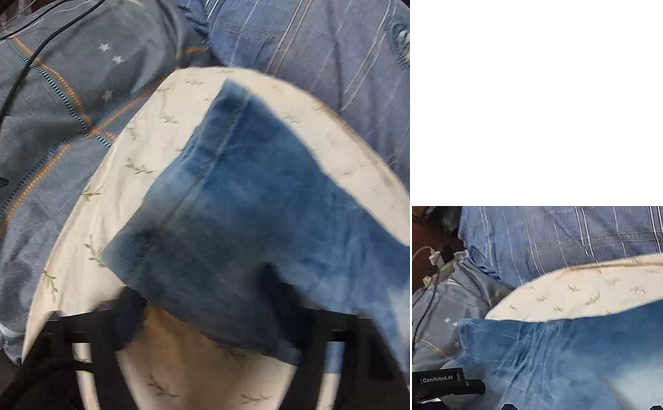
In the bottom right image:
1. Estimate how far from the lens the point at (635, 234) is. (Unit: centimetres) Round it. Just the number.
36
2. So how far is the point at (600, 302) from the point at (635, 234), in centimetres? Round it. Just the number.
16
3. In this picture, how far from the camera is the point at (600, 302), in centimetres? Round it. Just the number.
33
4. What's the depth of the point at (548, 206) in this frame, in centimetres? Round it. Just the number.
47
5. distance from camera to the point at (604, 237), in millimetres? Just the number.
404
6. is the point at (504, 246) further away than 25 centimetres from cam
Yes.
